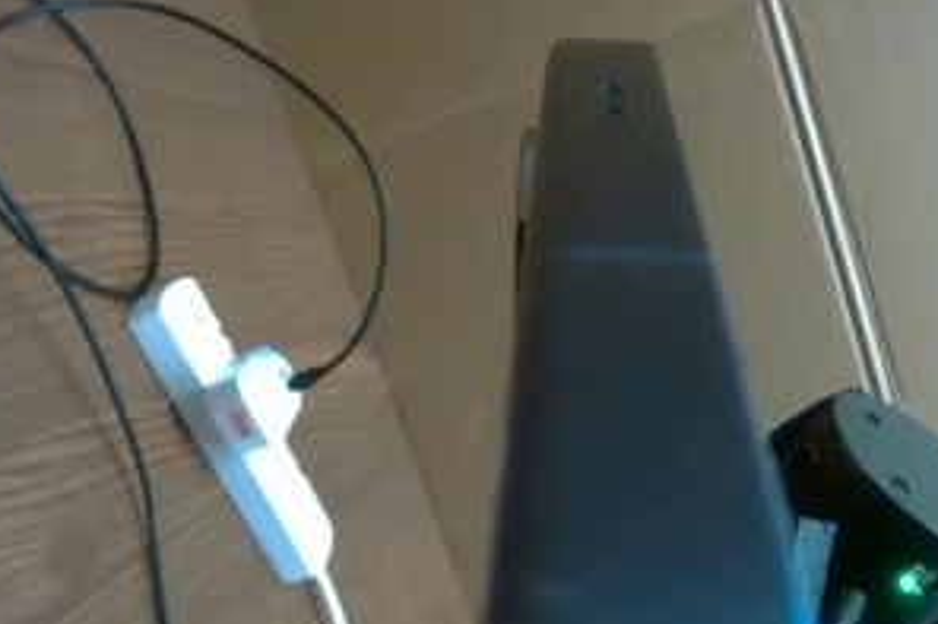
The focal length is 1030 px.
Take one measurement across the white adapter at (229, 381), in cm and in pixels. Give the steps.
True size ~ 20.1 cm
Edges: (171, 284), (331, 550)
Apparent size = sqrt((331 - 171)**2 + (550 - 284)**2) = 310 px
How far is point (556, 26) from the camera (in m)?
0.896
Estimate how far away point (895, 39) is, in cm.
85.3
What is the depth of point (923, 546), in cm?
23.7
